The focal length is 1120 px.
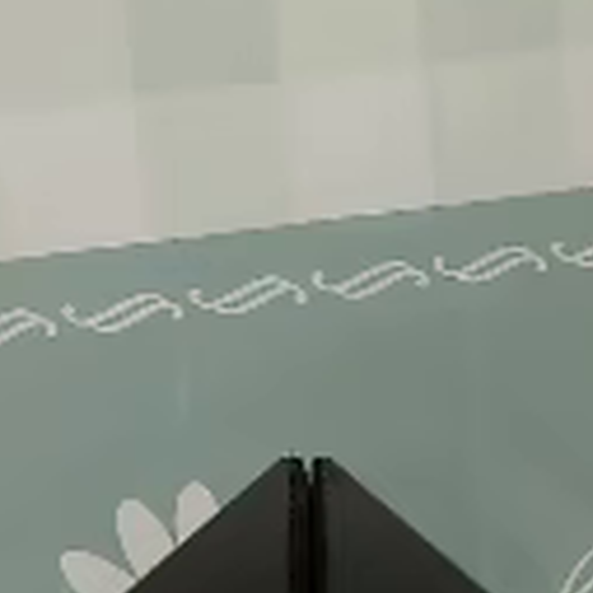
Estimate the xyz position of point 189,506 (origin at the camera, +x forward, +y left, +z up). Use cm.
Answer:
(32.5, 3.1, -6.1)

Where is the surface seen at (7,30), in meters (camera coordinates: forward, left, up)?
(0.296, 0.075, 0.069)

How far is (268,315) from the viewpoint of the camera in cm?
31.8

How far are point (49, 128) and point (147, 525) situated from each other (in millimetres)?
116

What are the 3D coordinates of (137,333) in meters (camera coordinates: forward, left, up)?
(0.315, 0.044, -0.010)

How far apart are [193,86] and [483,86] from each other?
0.079 m

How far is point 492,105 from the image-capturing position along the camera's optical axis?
311 millimetres

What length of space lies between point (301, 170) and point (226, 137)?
0.073 ft

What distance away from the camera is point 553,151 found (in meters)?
0.315

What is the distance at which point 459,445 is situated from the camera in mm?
330

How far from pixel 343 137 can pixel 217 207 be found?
0.130ft

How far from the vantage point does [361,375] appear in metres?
0.324

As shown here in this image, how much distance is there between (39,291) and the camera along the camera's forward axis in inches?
12.12

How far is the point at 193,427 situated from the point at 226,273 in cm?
4.6

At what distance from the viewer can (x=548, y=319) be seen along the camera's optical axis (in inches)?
12.81

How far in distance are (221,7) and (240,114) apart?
28mm

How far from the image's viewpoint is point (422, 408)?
0.327m

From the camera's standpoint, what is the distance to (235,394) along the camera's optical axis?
1.054 ft
